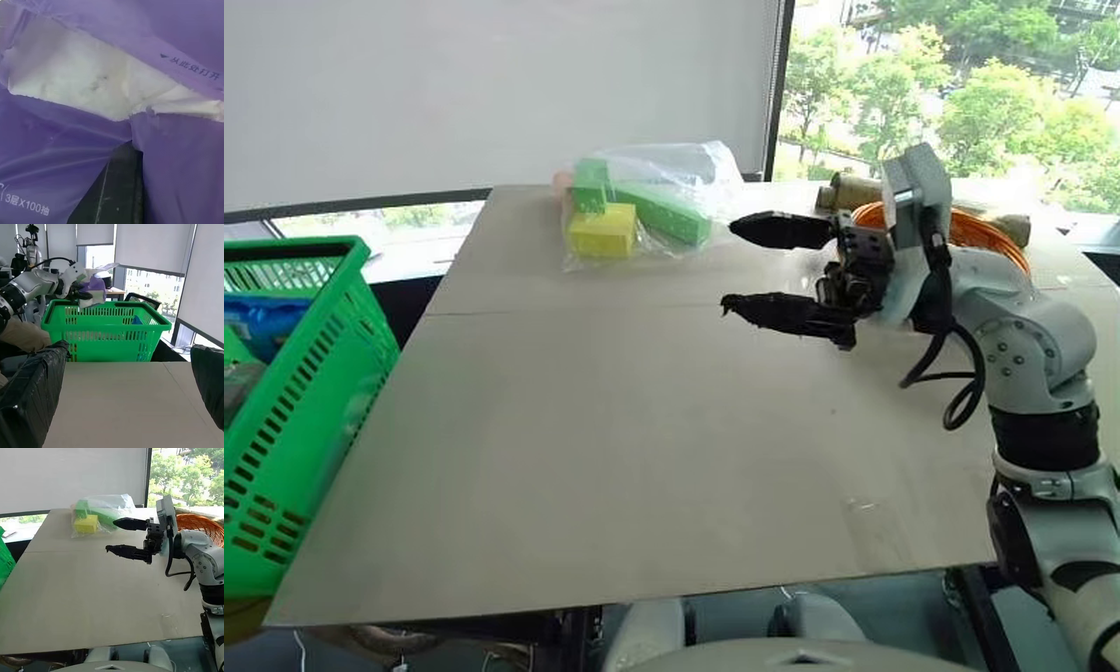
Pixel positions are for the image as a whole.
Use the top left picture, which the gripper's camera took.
- depth of the purple box @ [144, 121]: 2.9 in.
- point [197, 60] compared to point [42, 78], nearer: Point [197, 60].
- point [8, 92] depth from viewpoint: 4.8 in.
- true distance the purple box @ [144, 121] to point [65, 86]: 1.6 in.
- range delta point [89, 76] minus point [210, 42]: 0.9 in.
